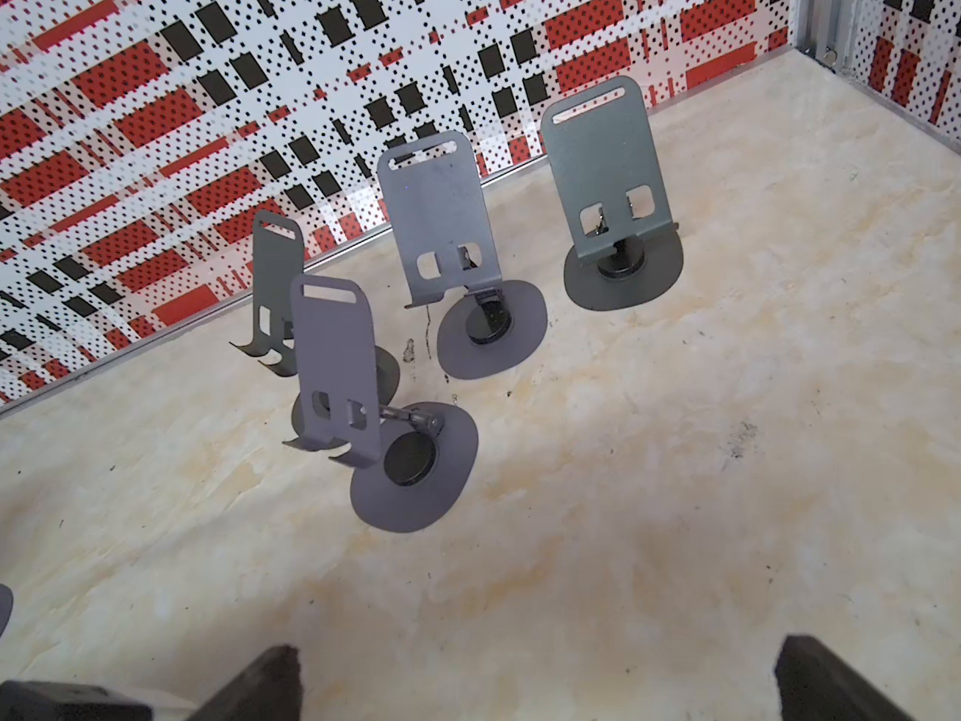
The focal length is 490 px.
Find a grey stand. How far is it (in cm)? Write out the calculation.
Location: (602, 176)
Edge pixels: (563, 206), (663, 183)
Apparent size = √((663 − 563)² + (206 − 183)²) = 103 px
Physical size ≈ 5.8 cm
Depth = focal length × physical size / apparent size = 490 × 5.8 / 103 = 27.6 cm
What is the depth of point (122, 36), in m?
0.37
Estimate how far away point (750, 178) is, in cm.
35.2
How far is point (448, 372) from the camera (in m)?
0.34
